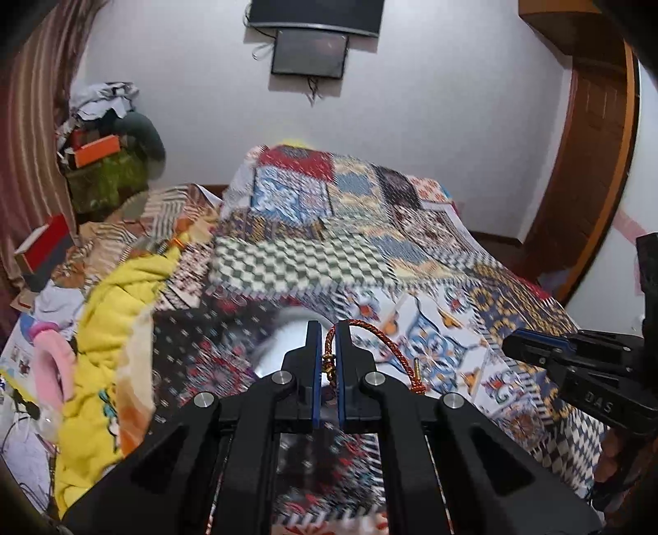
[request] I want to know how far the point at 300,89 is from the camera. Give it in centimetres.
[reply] about 118.3 centimetres
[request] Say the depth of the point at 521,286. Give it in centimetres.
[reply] about 35.0 centimetres
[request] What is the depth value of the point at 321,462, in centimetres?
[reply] about 15.6 centimetres
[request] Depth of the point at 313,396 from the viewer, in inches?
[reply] about 2.9 inches
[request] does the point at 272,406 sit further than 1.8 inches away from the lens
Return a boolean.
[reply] true
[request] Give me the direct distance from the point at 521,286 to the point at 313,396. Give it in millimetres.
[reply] about 440 millimetres
